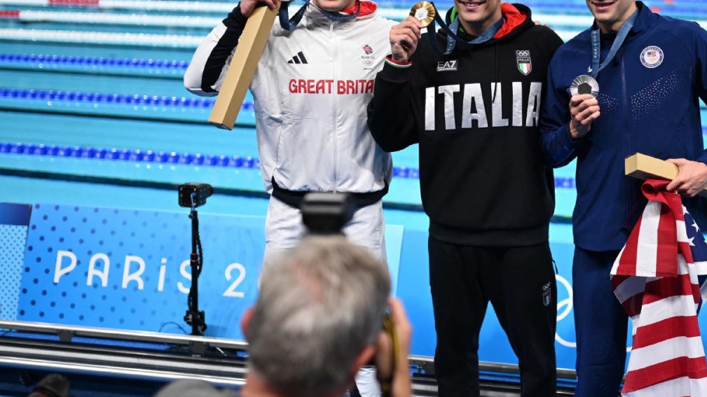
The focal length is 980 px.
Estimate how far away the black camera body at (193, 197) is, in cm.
386.3
